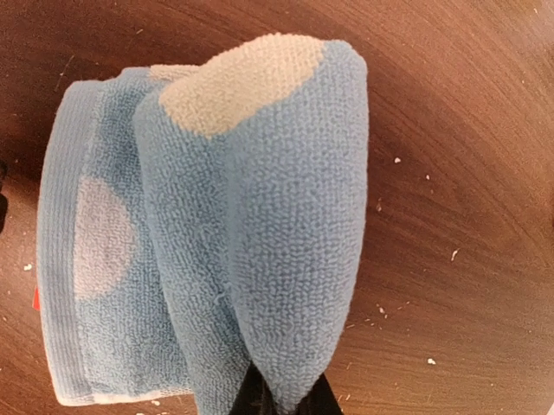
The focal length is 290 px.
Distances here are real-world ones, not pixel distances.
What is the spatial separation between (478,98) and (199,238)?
0.602ft

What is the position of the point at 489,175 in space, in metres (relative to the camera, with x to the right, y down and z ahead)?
(0.133, -0.019, 0.154)

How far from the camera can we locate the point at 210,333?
81mm

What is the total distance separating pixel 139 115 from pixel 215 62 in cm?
3.0

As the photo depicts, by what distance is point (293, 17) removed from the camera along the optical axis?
0.121 meters

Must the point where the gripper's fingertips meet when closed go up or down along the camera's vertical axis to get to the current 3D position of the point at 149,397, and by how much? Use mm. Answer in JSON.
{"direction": "down", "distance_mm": 22}

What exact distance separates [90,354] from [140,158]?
72 millimetres

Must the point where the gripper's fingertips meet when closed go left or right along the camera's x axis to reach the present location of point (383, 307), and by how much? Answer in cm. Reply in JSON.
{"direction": "right", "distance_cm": 5.0}

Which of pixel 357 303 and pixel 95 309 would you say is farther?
pixel 357 303

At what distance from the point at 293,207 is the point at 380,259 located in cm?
8.8

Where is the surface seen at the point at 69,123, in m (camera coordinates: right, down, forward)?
(-0.072, -0.028, 0.079)

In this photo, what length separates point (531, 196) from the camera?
17.0 cm

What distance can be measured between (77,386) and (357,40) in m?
0.196

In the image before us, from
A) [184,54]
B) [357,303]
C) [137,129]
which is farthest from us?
[357,303]

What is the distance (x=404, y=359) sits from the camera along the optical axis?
142mm

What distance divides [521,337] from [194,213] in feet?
0.910

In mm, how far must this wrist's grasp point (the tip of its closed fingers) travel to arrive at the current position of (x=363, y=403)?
87

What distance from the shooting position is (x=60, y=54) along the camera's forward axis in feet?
0.311

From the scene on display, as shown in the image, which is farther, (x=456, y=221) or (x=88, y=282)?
(x=456, y=221)

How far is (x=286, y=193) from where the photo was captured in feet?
0.209

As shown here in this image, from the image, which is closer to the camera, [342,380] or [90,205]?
[90,205]

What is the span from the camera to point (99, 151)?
0.083 meters

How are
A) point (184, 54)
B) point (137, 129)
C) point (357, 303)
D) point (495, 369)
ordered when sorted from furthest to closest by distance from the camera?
point (495, 369)
point (357, 303)
point (184, 54)
point (137, 129)

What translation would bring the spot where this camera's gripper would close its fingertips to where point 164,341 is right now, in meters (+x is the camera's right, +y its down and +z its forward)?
(-0.043, -0.006, -0.001)

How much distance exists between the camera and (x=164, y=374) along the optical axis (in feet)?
0.303

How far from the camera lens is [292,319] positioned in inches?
2.52

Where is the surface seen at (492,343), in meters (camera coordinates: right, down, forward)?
(0.160, 0.105, 0.165)
